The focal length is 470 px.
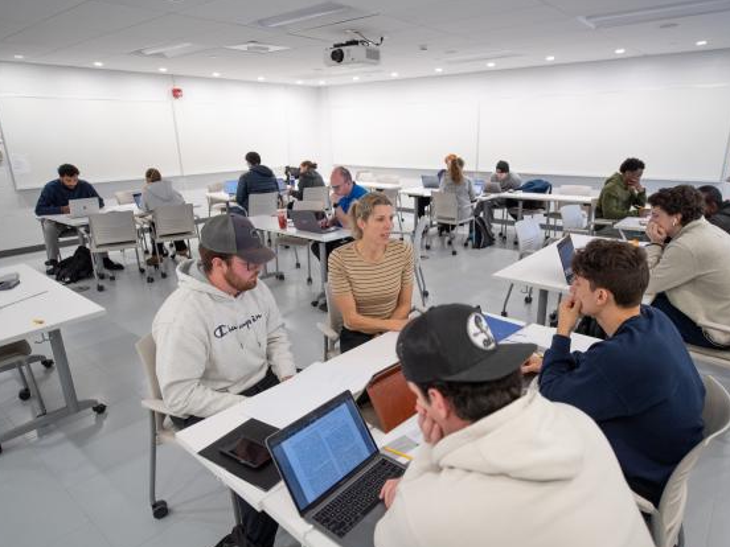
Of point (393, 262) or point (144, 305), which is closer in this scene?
point (393, 262)

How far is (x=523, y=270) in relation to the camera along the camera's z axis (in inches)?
131

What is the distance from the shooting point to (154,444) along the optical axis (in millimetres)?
2095

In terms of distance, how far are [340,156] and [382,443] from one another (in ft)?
38.6

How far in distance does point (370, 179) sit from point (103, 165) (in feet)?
16.4

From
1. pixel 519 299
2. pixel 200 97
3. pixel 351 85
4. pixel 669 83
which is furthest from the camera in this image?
pixel 351 85

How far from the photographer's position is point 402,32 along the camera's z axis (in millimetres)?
5330

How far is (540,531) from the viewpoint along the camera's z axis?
730 mm

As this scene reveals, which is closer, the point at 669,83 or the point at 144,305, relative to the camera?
the point at 144,305

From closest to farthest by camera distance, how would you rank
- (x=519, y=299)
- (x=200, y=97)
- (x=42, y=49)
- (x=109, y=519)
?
(x=109, y=519) → (x=519, y=299) → (x=42, y=49) → (x=200, y=97)

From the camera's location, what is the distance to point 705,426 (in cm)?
150

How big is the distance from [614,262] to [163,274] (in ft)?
18.8

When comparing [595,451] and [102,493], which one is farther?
[102,493]

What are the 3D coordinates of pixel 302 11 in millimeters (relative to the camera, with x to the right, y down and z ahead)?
(-579, -2440, 4387)

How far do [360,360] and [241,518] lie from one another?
0.74m

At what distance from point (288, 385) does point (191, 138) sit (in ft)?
30.0

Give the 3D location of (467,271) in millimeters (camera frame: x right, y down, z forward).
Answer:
(1325, -25, 5960)

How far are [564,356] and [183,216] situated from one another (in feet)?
17.7

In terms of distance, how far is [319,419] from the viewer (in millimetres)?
1293

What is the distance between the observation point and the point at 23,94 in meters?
7.51

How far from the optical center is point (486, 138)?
386 inches

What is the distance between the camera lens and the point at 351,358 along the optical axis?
6.59 ft

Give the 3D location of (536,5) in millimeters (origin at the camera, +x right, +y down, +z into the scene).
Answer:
(1551, -2420, 4173)
